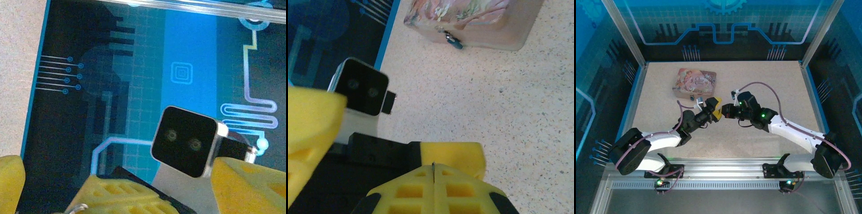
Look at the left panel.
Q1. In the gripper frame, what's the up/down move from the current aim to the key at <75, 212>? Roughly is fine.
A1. Down by 6 mm.

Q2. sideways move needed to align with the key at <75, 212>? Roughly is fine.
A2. Left by 15 mm.

